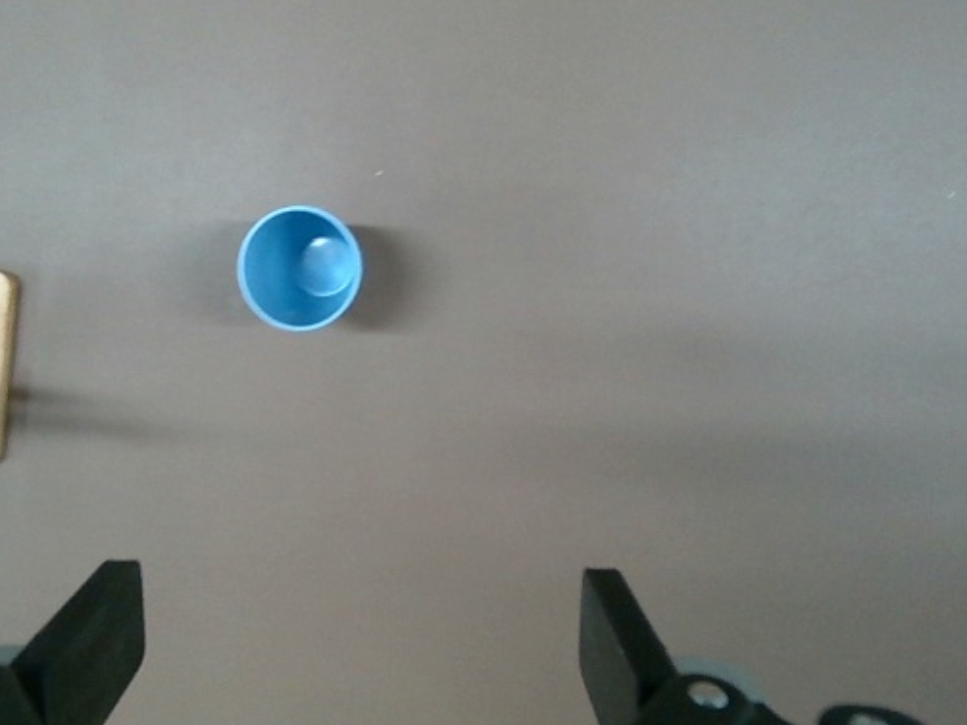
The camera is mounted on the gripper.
Shift the hand to face the cup at [300, 270]: how much over and up or down (millimeters)? No need to be exact. Reply in plain English. 74 millimetres to the left and 70 millimetres up to line up with the cup at [300, 270].
Teleop check — nudging the hand 200 millimetres forward, would it still be short of the cup at [300, 270]? yes
